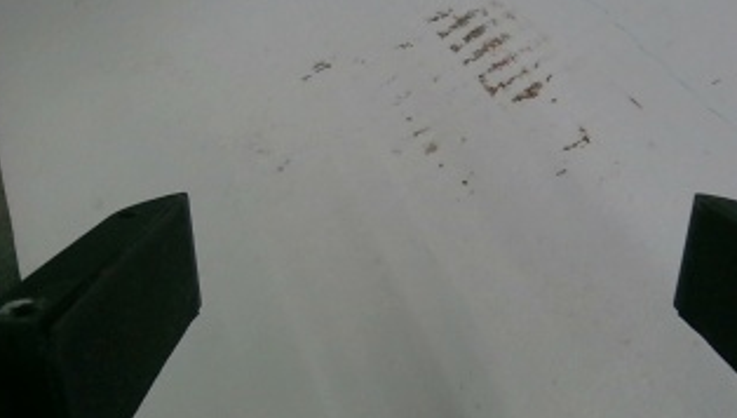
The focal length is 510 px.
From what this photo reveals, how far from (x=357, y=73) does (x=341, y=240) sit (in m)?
0.09

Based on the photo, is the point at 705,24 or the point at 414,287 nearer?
the point at 414,287

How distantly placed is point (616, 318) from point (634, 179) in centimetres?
6.0

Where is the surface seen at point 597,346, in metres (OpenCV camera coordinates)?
(0.083, 0.050, 0.183)

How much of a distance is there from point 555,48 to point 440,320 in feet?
0.48

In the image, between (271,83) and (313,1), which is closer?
(271,83)

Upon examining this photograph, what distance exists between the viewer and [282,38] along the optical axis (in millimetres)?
267

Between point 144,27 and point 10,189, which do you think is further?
point 144,27

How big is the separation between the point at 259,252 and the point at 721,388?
0.583 ft

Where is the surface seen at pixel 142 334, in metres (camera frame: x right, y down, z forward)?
(-0.033, 0.018, 0.077)

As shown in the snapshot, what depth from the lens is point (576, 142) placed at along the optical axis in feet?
0.72

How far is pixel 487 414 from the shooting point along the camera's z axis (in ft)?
0.59

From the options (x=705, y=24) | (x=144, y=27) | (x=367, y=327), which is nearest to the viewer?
(x=367, y=327)

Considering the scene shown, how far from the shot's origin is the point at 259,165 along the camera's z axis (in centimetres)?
23.5

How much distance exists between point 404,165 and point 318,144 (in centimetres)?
4.2

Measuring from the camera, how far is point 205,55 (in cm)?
26.9

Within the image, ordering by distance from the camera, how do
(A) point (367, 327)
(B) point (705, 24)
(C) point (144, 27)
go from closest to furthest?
1. (A) point (367, 327)
2. (B) point (705, 24)
3. (C) point (144, 27)

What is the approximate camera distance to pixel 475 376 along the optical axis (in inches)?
7.26

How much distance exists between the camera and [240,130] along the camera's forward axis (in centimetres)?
24.5

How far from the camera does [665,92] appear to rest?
224mm

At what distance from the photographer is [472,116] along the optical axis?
231mm

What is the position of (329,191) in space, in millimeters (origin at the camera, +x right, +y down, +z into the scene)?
(-17, -8, 224)

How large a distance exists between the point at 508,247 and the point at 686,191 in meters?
0.08
